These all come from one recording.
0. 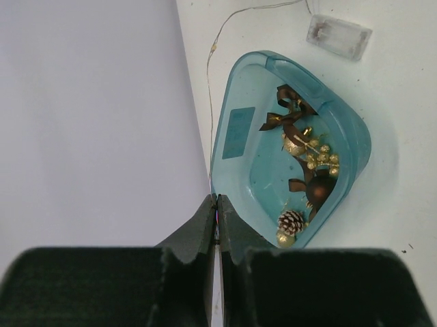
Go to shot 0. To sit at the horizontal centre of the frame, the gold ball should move left.
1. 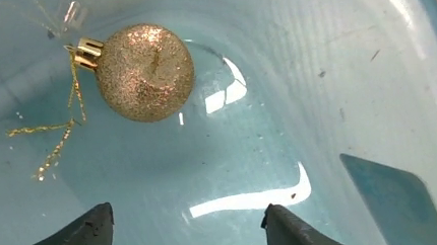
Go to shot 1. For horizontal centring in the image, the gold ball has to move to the right.
